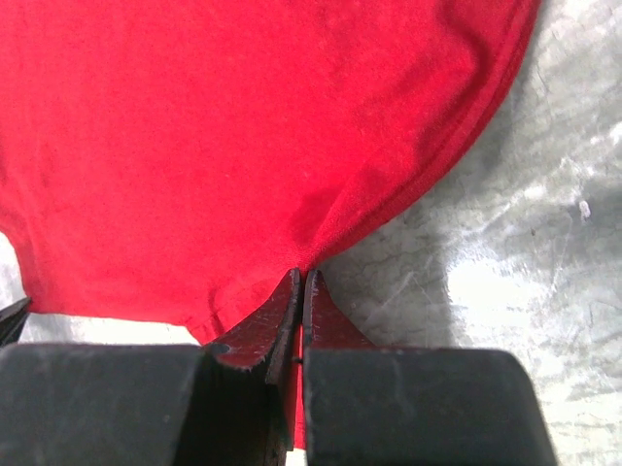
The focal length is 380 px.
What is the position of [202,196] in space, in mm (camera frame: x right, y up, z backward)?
(-85, 25, -279)

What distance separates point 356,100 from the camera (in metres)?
0.19

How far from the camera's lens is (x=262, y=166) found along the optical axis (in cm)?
24.3

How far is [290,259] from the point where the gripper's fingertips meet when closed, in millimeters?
94

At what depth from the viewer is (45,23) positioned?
1.111 feet

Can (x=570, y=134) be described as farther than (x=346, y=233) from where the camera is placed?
No

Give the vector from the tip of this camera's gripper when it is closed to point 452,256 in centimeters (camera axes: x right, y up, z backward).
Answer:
(7.2, 0.6, -4.3)

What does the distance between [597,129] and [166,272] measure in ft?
1.01

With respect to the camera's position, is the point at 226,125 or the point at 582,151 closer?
the point at 582,151

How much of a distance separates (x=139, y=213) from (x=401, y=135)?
0.805ft

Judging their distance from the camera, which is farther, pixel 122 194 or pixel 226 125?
pixel 122 194

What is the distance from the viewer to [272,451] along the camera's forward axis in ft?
0.24

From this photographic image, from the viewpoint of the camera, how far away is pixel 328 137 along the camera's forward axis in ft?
0.69

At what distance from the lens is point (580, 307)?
0.17m

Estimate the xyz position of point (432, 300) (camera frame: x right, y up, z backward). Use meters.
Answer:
(0.061, -0.037, -0.203)

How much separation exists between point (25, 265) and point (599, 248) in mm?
610

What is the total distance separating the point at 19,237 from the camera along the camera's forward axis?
0.48 m

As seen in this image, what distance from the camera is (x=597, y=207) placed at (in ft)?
0.50

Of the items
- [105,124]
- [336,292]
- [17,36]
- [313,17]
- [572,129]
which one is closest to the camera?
[572,129]

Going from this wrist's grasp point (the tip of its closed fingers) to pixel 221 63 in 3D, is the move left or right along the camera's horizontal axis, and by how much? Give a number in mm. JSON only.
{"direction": "left", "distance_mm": 56}

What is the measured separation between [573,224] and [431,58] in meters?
0.09

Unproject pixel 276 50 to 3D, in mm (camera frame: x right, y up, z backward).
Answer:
(-23, 100, -211)

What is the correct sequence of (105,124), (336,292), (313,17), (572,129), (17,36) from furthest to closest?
(17,36)
(105,124)
(336,292)
(313,17)
(572,129)

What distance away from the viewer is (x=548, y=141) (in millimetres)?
157

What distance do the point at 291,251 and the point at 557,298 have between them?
0.14 m

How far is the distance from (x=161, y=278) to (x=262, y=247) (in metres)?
0.13

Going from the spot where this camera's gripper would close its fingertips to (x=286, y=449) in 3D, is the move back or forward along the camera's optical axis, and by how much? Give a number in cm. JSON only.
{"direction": "back", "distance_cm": 7.4}
